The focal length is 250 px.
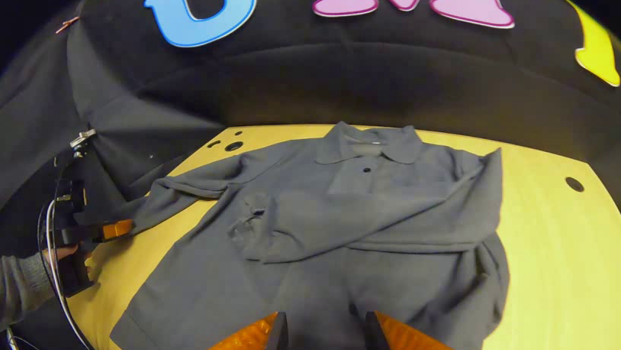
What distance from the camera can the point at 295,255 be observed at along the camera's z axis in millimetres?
281

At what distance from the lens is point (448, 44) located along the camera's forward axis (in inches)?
13.03

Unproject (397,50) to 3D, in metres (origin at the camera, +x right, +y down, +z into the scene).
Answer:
(0.155, -0.273, 0.386)

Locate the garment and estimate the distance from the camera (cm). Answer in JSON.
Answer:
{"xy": [324, 237], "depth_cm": 28.9}

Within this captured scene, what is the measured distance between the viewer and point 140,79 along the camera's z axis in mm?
613

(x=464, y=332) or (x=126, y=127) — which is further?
(x=126, y=127)

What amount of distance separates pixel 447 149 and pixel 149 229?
0.637 metres

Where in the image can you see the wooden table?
(576, 275)

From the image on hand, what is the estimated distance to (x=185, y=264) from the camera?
1.011ft

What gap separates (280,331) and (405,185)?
0.333 meters

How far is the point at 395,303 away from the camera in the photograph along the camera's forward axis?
0.687 ft

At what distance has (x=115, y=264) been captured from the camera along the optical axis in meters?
0.352

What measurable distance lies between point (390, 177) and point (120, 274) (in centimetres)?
54.9

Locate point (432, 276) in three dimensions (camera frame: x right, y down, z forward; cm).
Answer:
(13.7, 12.3, 22.6)

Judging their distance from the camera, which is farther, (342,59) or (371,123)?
(371,123)

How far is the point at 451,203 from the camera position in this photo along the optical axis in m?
0.297

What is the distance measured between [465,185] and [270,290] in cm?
31.9

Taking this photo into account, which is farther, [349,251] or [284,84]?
[284,84]

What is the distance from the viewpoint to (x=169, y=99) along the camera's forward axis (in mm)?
688
